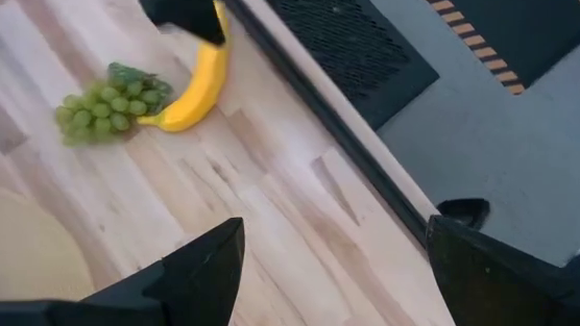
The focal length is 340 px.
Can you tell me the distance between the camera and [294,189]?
17.40 inches

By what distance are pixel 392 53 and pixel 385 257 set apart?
1.648 feet

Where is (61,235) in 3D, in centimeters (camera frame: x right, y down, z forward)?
(-29.5, 9.4, 44.2)

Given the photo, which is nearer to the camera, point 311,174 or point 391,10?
point 311,174

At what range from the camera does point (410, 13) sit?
4.484 ft

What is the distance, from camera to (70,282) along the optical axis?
432mm

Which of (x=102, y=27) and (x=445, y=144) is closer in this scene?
(x=102, y=27)

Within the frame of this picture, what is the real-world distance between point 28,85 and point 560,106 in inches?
64.50

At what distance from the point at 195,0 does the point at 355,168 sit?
0.936ft

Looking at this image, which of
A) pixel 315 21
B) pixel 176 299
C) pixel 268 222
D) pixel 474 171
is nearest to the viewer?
pixel 176 299

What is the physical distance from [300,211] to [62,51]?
39.9cm

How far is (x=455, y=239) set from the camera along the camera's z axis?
8.6 cm

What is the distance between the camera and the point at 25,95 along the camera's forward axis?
47.5 centimetres

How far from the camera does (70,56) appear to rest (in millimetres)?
482

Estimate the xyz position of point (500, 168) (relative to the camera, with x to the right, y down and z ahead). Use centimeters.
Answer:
(79.9, 2.0, 125.0)

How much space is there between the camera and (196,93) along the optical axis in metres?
0.435

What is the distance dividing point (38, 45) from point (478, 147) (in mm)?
1328

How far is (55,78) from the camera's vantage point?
478 mm

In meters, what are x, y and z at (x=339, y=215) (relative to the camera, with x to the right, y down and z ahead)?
(0.064, 0.067, 0.435)

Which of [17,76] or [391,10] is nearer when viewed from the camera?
[17,76]

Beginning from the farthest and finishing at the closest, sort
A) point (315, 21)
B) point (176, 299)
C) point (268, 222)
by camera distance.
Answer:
point (315, 21) → point (268, 222) → point (176, 299)

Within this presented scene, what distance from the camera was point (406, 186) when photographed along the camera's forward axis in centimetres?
42.7

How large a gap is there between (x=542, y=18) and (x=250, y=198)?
1545 millimetres
